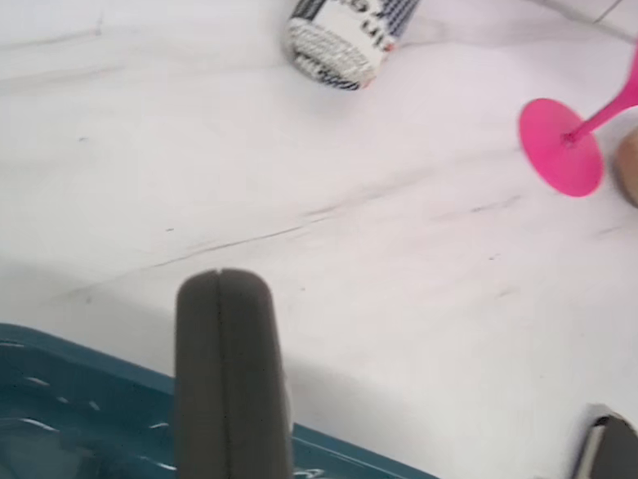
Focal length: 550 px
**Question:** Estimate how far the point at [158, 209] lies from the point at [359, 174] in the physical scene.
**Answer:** roughly 12cm

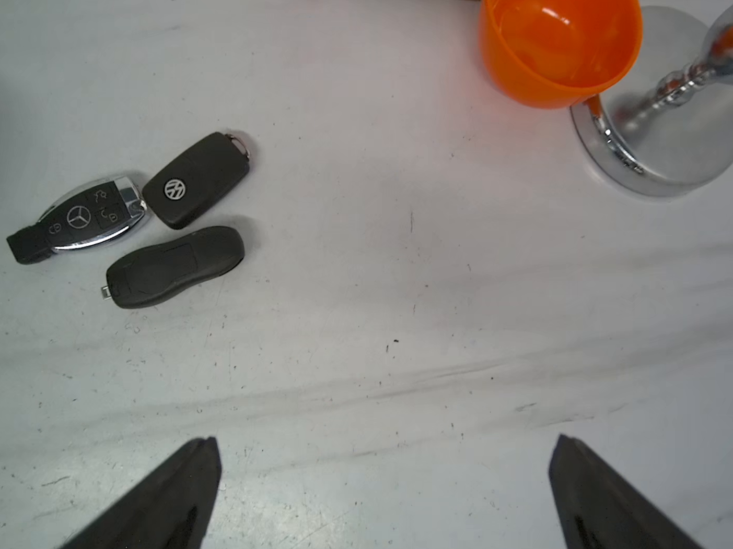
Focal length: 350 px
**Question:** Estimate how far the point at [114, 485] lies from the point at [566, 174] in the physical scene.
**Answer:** roughly 37cm

